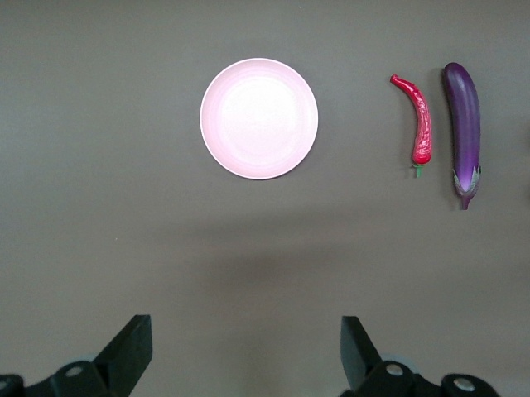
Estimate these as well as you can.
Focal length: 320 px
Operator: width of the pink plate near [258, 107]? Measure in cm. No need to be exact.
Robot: 19
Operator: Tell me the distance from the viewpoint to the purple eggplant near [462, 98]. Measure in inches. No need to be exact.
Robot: 20
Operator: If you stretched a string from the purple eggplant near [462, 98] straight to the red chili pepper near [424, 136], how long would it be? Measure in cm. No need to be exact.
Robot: 8
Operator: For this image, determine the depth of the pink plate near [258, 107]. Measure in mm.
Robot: 543
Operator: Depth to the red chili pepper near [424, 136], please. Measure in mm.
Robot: 535
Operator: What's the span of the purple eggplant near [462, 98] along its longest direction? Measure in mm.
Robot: 221
